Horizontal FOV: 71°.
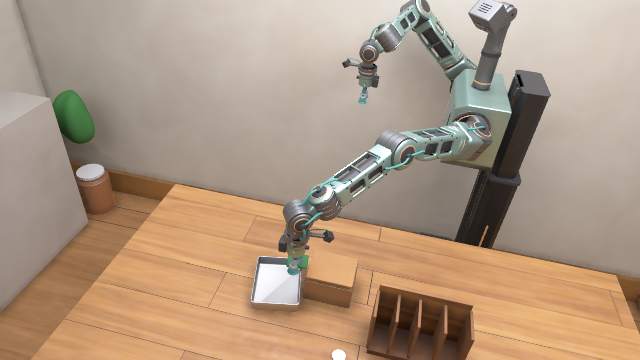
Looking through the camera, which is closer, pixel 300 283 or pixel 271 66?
pixel 300 283

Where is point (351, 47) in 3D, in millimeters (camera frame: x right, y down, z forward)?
(141, -595, 2026)

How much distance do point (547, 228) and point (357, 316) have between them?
4.908 ft

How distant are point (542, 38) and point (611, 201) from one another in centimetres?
91.1

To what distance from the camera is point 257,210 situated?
165.0cm

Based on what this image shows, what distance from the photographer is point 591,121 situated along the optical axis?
6.480ft

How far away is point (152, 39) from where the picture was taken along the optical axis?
87.75 inches

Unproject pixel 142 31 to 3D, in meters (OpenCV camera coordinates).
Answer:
(-0.872, -0.729, 2.216)

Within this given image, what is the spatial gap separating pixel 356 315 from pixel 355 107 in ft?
3.792

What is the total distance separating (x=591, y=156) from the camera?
2.067 metres

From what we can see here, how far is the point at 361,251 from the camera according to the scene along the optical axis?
1.522 metres

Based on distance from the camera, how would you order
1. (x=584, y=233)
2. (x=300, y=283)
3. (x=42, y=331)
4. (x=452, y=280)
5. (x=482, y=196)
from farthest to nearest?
1. (x=584, y=233)
2. (x=42, y=331)
3. (x=482, y=196)
4. (x=452, y=280)
5. (x=300, y=283)

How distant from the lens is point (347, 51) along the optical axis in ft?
6.697

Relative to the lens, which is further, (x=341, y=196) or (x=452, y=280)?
(x=452, y=280)

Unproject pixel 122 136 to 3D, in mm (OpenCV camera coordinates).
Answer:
(-1155, -254, 2638)

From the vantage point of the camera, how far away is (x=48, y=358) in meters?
1.139

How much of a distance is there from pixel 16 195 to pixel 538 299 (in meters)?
2.203

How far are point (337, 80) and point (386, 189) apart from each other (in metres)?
0.661

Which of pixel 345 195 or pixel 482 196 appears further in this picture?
pixel 482 196

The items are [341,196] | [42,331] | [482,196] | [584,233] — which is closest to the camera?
[341,196]

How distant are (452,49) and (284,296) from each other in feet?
3.809

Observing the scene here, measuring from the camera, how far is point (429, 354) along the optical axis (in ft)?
3.955

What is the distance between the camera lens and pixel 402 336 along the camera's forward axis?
1.244 m
